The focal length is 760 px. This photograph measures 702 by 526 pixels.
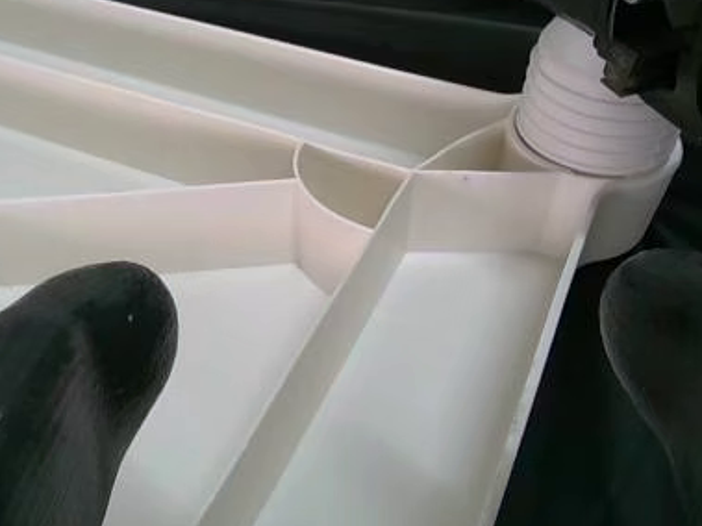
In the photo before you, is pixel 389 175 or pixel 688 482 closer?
pixel 688 482

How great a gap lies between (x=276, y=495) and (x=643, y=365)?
0.107 meters

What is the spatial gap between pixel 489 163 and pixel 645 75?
87mm

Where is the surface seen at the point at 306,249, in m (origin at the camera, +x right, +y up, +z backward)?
(-0.014, 0.004, -0.227)

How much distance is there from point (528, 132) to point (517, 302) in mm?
53

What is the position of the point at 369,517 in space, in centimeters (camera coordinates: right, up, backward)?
(0.4, -5.8, -17.4)

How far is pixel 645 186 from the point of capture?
23.2cm

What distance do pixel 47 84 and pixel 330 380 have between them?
0.518 feet

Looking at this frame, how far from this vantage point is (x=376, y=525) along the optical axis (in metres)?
0.172

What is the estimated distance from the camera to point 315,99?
287mm

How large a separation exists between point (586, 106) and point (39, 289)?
17.2cm

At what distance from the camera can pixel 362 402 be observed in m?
0.199

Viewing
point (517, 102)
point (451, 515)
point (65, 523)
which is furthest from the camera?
point (517, 102)

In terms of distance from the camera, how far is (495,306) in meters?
0.227

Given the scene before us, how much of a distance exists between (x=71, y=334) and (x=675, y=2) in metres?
0.140

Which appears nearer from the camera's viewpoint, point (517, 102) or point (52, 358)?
point (52, 358)

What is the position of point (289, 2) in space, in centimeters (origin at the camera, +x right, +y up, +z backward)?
(-3.4, 14.3, -40.5)

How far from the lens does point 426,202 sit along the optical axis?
0.231 meters

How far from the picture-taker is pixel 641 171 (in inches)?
8.99

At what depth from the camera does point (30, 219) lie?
0.208 m

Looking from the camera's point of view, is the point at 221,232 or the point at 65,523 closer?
the point at 65,523

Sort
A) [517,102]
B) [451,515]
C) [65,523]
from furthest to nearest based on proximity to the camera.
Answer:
[517,102] > [451,515] > [65,523]

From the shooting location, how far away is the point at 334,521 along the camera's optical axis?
0.173m
